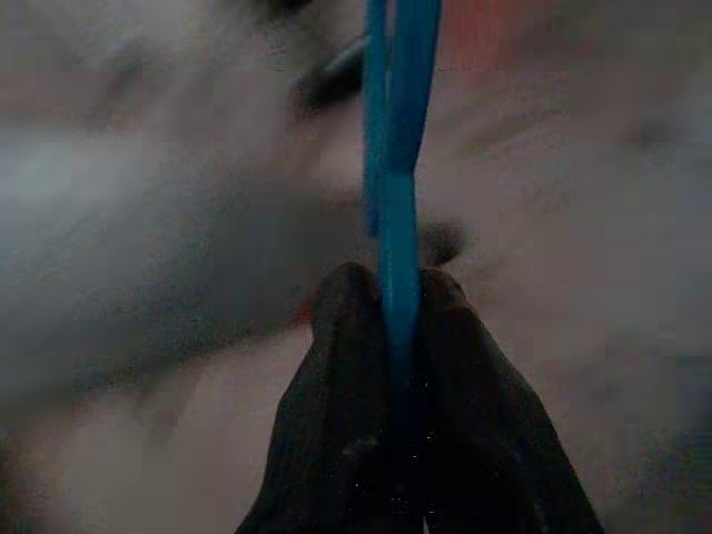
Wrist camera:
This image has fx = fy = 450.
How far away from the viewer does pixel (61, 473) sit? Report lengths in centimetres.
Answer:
Estimated at 85.0 centimetres.
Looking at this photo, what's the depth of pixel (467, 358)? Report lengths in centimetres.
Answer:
Estimated at 6.5 centimetres.
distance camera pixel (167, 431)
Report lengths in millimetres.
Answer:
Somewhere near 810 millimetres.
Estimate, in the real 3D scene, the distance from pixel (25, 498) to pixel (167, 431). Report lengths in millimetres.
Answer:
They're about 342 millimetres apart.
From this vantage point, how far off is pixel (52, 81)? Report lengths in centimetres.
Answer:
Depth: 84.8 centimetres.
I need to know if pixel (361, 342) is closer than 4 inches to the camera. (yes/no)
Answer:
Yes
